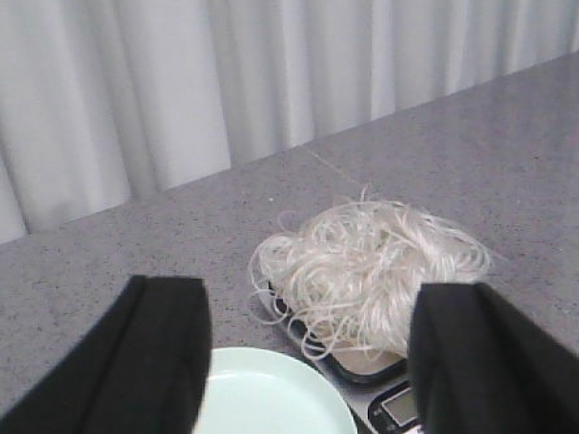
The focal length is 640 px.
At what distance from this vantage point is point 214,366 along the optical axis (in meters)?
0.48

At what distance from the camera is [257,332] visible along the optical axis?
528 millimetres

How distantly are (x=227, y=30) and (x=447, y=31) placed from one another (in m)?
0.34

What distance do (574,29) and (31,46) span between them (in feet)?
2.70

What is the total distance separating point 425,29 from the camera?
874 millimetres

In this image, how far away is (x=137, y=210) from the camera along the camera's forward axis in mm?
713

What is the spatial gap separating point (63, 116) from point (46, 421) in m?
0.63

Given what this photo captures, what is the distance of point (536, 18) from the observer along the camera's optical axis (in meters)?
0.95

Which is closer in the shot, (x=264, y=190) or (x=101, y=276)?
(x=101, y=276)

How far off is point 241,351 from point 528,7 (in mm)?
727

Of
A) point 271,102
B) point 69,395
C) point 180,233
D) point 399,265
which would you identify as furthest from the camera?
point 271,102

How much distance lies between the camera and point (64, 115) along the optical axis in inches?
26.16

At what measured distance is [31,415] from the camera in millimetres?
81

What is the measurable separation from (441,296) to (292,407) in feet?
1.20

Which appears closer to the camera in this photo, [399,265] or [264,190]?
[399,265]

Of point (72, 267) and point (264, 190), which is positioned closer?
point (72, 267)

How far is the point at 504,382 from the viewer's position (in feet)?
0.29

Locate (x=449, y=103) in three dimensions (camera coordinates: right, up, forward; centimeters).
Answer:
(22.6, 16.0, 89.0)

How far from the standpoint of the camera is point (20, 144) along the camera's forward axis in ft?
2.20

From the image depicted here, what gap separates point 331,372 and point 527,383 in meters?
0.38

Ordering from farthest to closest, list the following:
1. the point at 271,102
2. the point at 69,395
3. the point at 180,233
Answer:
the point at 271,102
the point at 180,233
the point at 69,395

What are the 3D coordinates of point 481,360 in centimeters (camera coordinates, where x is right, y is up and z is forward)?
(2.8, -2.1, 9.4)

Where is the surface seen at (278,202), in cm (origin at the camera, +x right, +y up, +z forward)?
(-1.2, 1.6, 70.1)
